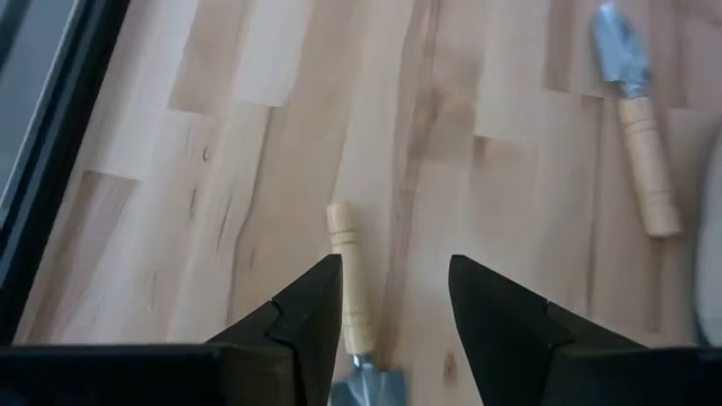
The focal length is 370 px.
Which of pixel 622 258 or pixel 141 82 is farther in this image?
pixel 141 82

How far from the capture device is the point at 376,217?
0.24m

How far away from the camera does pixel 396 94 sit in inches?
10.27

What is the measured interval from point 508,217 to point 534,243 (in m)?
0.02

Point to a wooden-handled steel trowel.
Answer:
[346,287]

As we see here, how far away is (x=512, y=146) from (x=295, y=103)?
0.511ft

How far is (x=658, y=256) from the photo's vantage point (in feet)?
0.77

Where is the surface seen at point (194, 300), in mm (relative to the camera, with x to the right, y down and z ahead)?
(-110, 61, 236)

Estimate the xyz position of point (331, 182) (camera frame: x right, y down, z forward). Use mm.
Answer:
(-23, -17, 249)

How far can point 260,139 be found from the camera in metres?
0.26

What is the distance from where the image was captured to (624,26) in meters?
0.26

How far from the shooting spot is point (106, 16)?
265mm

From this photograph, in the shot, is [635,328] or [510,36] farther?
[510,36]

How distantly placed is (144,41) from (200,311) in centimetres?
20.5

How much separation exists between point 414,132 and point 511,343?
201mm

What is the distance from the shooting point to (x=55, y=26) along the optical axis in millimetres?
267

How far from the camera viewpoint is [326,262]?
10.0cm

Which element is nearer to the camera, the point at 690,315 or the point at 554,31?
the point at 690,315
